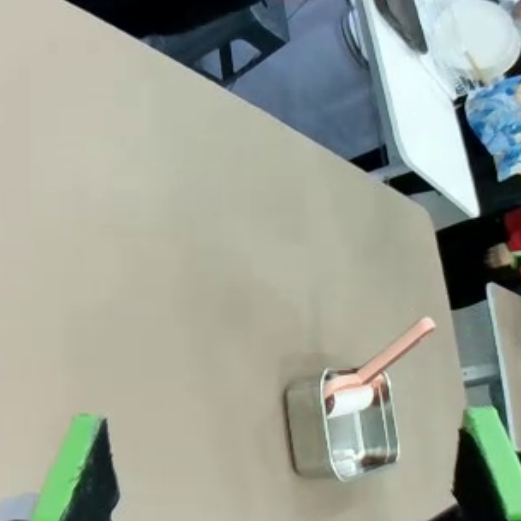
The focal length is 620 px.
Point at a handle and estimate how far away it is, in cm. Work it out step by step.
Location: (424, 326)
Edge pixels: (361, 378), (431, 321)
Apparent span = √((431 − 361)² + (378 − 321)²) = 90 px
True span ≈ 10.4 cm
Depth = focal length × true span ÷ apparent span = 620 × 10.4 ÷ 90 = 71.6 cm
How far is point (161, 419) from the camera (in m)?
0.52
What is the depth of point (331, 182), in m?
0.93
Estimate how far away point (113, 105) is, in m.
0.57
